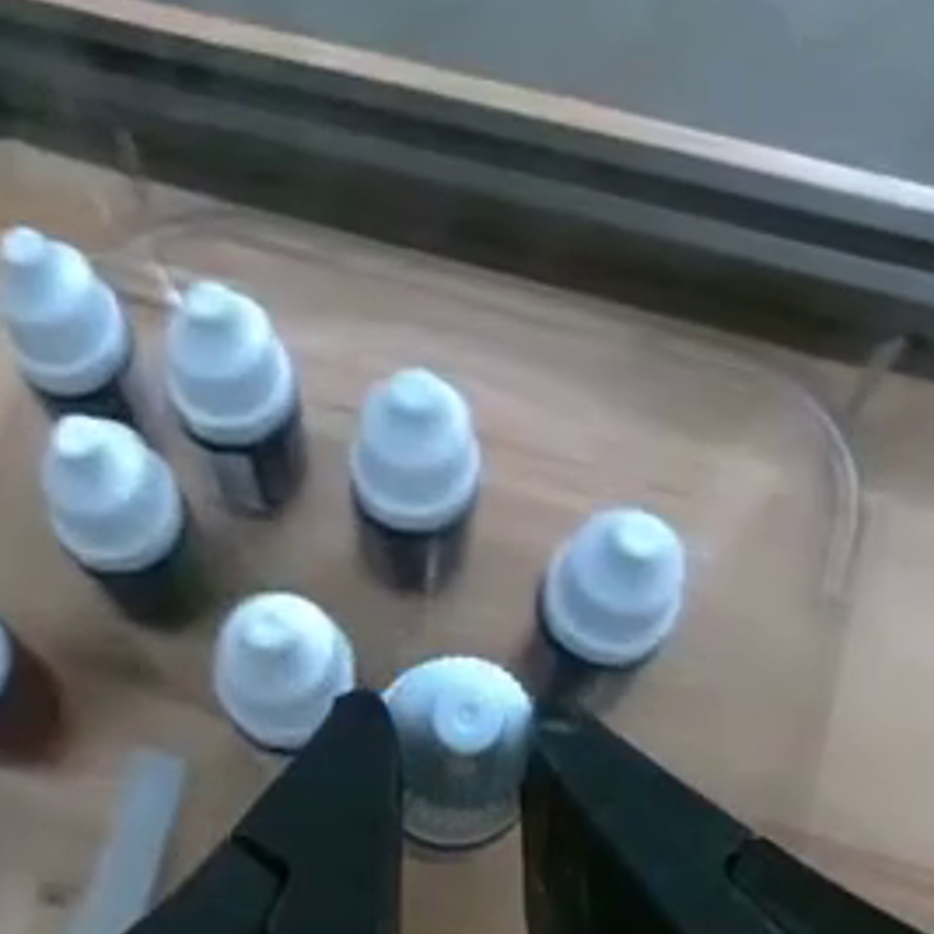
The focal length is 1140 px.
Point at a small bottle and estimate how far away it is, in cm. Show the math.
Pixel: (236, 390)
Endpoints: (183, 425), (293, 370)
Span in pixels = sqrt((293 - 183)**2 + (425 - 370)**2) = 123 px
Actual span ~ 1.8 cm
Depth = focal length * actual span / span in pixels = 1140 * 1.8 / 123 = 16.7 cm
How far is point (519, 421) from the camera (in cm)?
19.8
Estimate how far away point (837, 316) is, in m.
0.195
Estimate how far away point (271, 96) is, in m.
0.202
